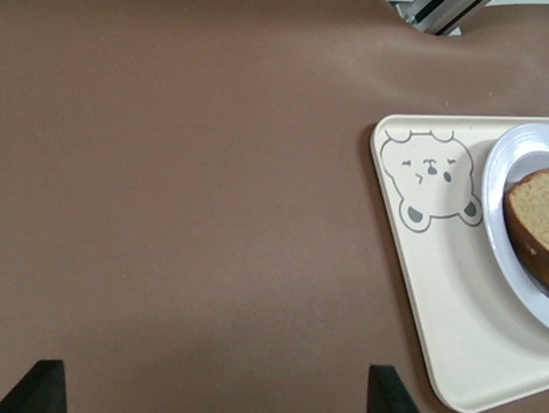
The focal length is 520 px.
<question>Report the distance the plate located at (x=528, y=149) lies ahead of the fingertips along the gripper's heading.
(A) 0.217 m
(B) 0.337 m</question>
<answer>B</answer>
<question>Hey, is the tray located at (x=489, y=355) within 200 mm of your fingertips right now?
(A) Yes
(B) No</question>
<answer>B</answer>
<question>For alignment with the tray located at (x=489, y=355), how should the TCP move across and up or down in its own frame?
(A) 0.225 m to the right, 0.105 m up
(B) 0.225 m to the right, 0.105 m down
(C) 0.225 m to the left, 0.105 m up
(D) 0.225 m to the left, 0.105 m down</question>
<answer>B</answer>
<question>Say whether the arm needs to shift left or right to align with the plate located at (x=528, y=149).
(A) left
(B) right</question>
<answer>B</answer>
